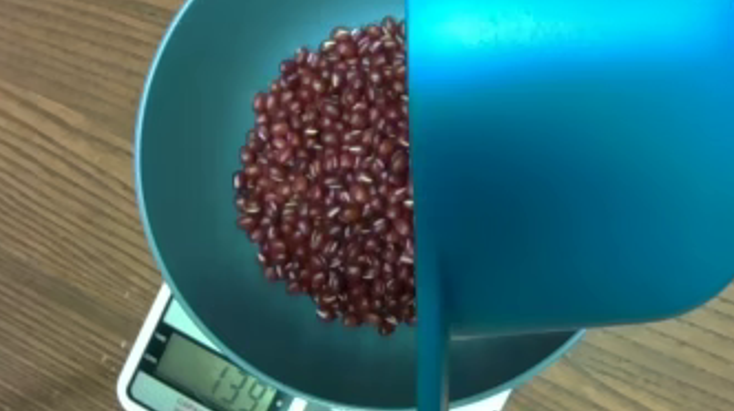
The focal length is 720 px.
Q: How long would a straight line from the blue scoop at pixel <606, 74> to pixel <16, 294> be, in centimeters? Spell it out.
A: Thirty-four centimetres
Q: How long would a straight line from pixel <96, 113> to pixel <365, 374> be, in centimeters? Spell it out.
A: Twenty centimetres
Q: How long would a straight line from pixel <609, 381> to pixel <286, 361> be, in centimeters? Spell it out.
A: Fifteen centimetres
Q: How long would a straight line from pixel <388, 166> to pixel <352, 352> be, in centimeters? Spell it out.
A: Seven centimetres
Q: Judging by depth only, is the blue scoop at pixel <606, 74> nearer to the viewer than pixel <16, 294>? Return a boolean.
A: True
Q: Let me know how far beyond pixel <609, 381> pixel <96, 113> sits along the viewing direction. [centimeters] Spell it out.
A: Five centimetres
Q: Less than 40 centimetres from the camera: is that where pixel <388, 166> is? Return a boolean.
A: True
Q: Report the depth value at pixel <286, 361>. [centimeters] Spell it out.
A: Twenty-four centimetres
